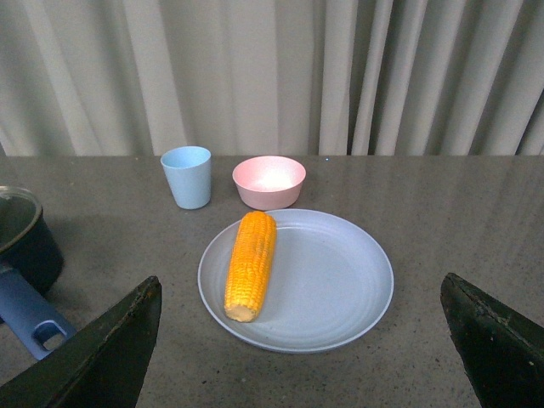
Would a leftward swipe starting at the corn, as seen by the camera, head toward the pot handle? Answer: yes
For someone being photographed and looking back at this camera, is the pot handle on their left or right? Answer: right
